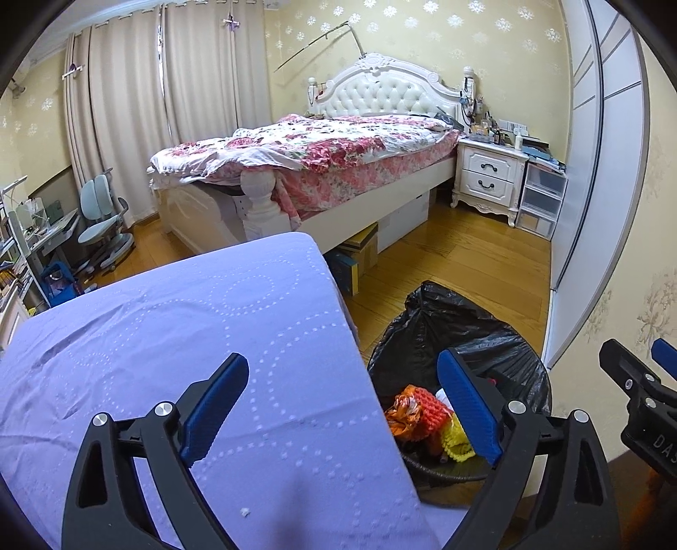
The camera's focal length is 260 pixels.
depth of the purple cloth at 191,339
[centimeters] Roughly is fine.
21 centimeters.

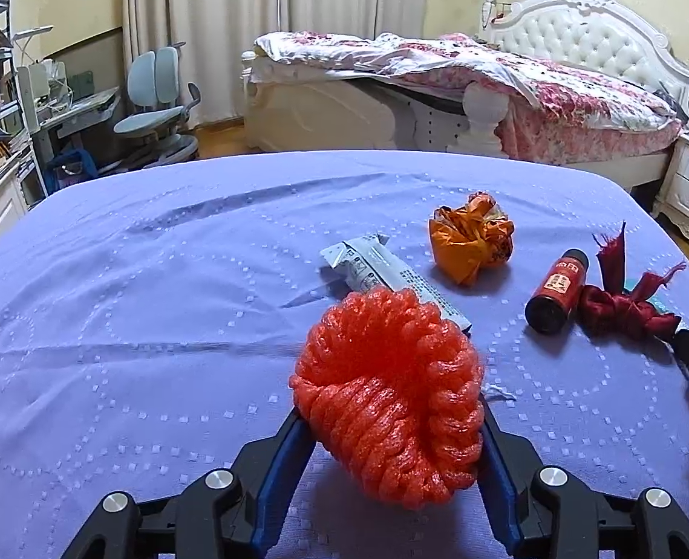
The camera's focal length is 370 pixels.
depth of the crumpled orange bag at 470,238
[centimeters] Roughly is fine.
20 centimeters.

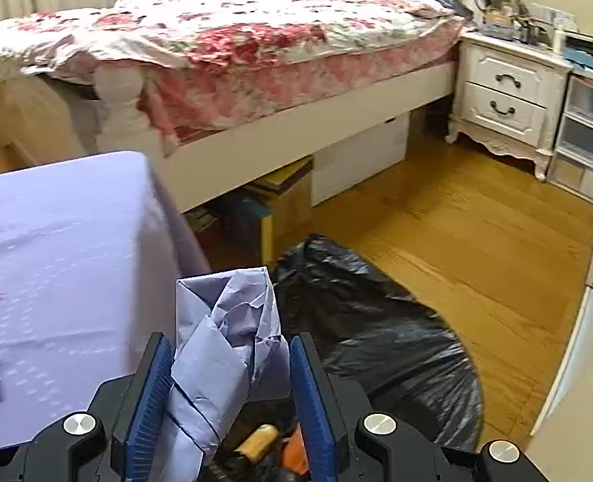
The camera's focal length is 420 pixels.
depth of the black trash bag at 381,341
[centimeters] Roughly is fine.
42 centimeters.

